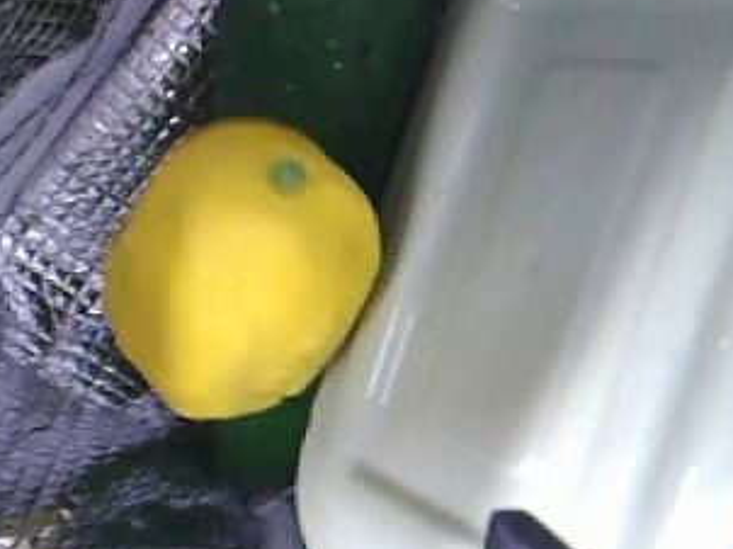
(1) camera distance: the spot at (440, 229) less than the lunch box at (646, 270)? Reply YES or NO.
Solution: NO
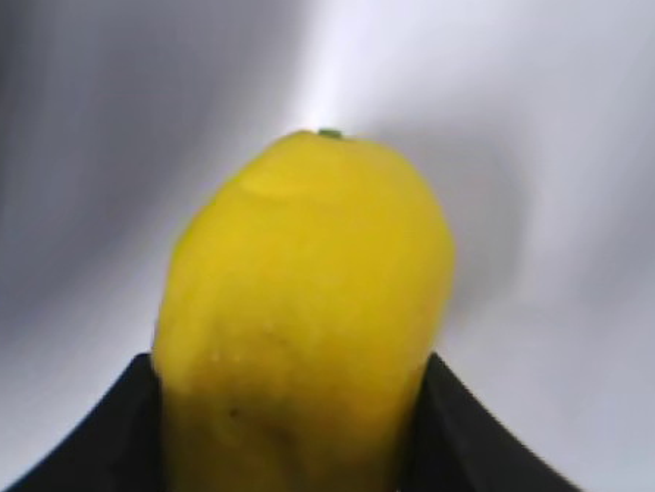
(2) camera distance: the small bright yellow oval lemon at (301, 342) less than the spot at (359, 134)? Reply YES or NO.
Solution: YES
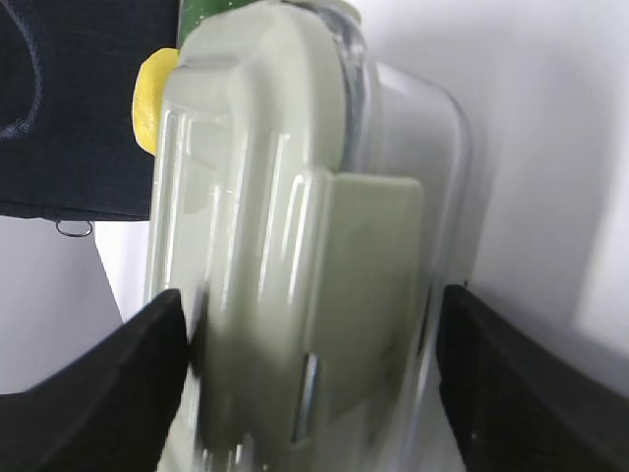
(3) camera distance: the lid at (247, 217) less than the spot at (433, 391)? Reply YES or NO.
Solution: YES
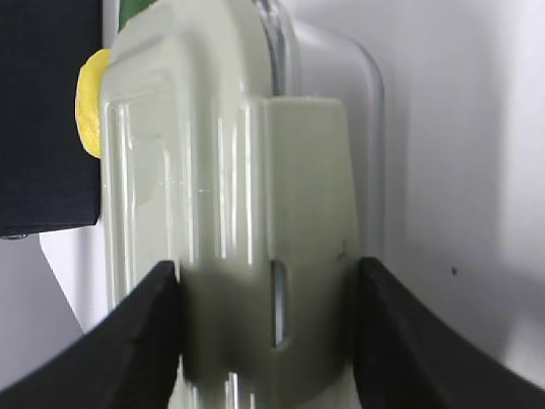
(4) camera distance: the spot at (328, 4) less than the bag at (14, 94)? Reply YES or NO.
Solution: YES
